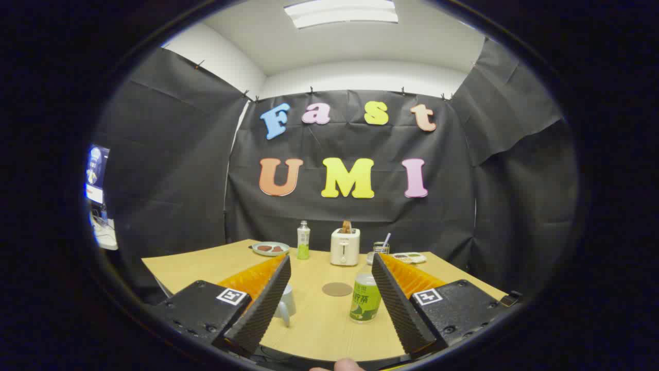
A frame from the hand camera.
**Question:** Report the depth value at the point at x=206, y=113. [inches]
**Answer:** ~33.6 in

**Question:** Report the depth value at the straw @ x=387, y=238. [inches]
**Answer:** ~29.4 in

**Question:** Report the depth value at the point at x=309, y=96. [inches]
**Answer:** ~48.9 in

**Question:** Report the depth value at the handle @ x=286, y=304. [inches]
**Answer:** ~9.9 in

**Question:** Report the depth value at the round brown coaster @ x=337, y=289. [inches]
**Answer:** ~17.1 in

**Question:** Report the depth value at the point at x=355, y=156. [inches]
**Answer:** ~42.6 in

